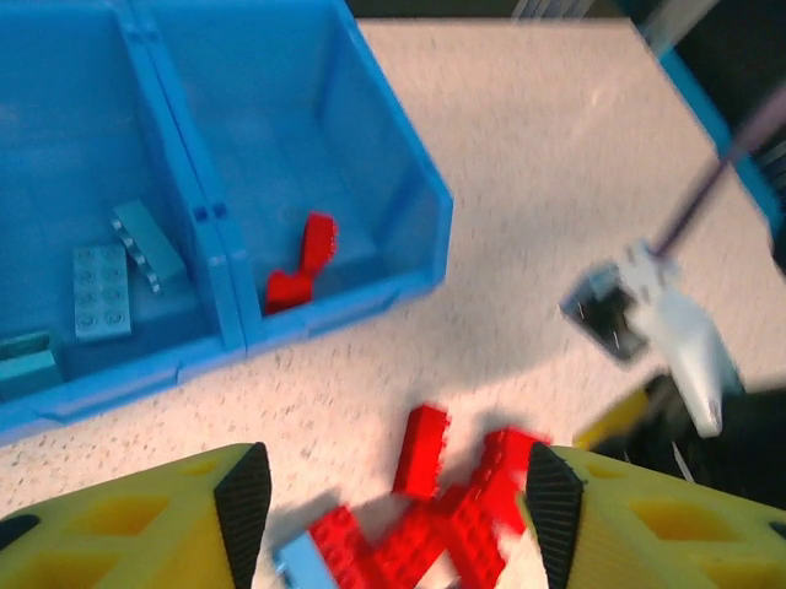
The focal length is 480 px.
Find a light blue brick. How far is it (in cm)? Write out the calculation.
Pixel: (145, 242)
Opposite edges: (121, 205), (173, 284)
Apparent span = √((173 − 121)² + (284 − 205)²) = 95 px
Real span ≈ 6.7 cm
Distance = focal length × real span / apparent span = 480 × 6.7 / 95 = 33.9 cm
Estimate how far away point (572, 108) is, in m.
0.586
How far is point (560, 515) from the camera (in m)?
0.080
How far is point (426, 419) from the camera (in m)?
0.341
